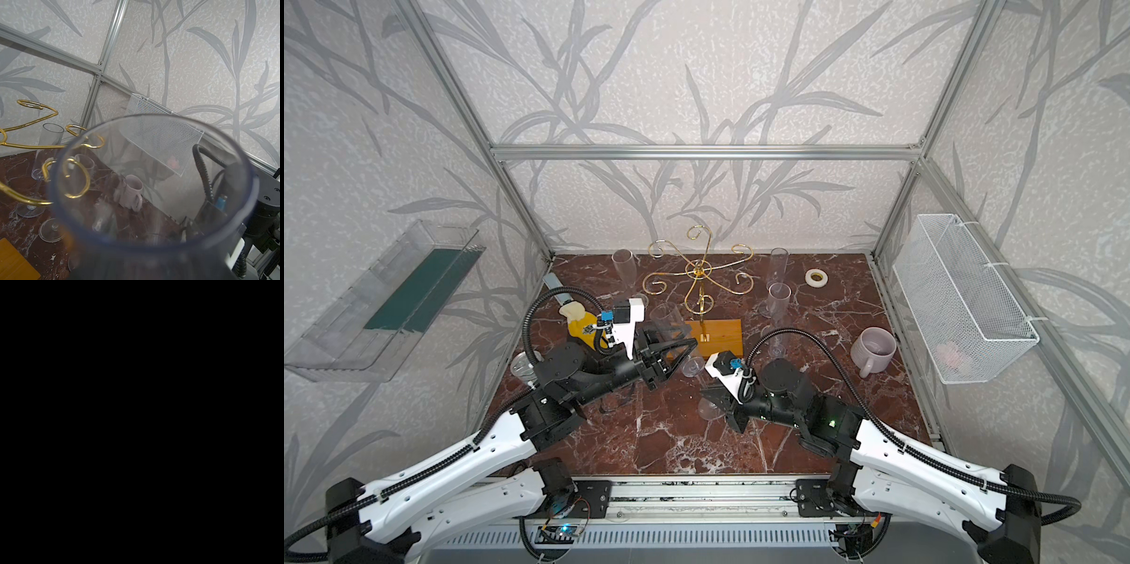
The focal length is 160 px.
**Question:** I'd like to know which is nearer the camera: the surface at (3, 12) or the surface at (223, 84).
**Answer:** the surface at (3, 12)

**Question:** I'd like to know which is nearer the camera: the surface at (174, 58) or the surface at (257, 53).
**Answer:** the surface at (257, 53)

**Question:** I'd like to know which is nearer the camera: the surface at (14, 43) or the surface at (186, 263).
**Answer:** the surface at (186, 263)

**Question:** Camera distance of the surface at (177, 52)?
**Answer:** 667 millimetres

